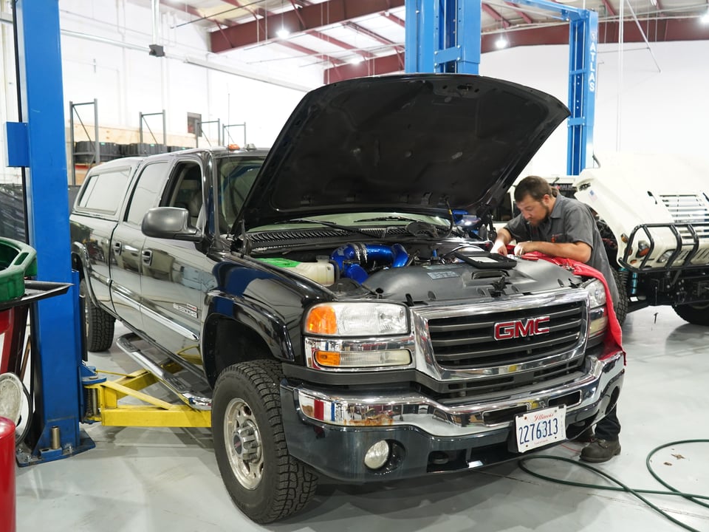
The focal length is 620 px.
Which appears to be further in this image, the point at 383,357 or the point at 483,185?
the point at 483,185

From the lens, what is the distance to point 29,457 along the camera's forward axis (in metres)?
3.17

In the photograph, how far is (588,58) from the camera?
26.8 feet

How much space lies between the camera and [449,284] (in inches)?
97.6

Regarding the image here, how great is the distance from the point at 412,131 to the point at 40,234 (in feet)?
6.27

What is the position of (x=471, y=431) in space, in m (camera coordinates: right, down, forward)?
(0.41, 0.58, 2.17)

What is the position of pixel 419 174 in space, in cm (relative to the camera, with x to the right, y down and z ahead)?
(36, -51, 344)

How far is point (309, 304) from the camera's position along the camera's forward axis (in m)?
2.23

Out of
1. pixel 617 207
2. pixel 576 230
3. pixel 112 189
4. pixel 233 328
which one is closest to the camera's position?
pixel 233 328

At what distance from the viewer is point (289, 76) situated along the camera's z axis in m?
18.2

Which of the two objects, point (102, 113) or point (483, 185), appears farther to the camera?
point (102, 113)

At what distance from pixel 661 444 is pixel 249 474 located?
2294mm

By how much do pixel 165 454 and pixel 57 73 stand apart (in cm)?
202

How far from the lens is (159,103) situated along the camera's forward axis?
46.5ft

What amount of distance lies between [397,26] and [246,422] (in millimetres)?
13976

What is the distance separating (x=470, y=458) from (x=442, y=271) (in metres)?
0.75

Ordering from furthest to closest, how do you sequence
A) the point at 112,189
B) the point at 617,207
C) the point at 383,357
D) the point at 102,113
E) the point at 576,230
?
the point at 102,113 → the point at 617,207 → the point at 112,189 → the point at 576,230 → the point at 383,357

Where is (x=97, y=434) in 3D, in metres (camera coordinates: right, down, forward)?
(-1.49, 0.98, 3.59)

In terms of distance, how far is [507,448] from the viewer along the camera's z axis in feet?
7.61

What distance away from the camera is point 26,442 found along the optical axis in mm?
3294

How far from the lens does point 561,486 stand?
2921 mm

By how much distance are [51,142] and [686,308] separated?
6.27 meters

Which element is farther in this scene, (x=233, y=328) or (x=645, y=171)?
(x=645, y=171)
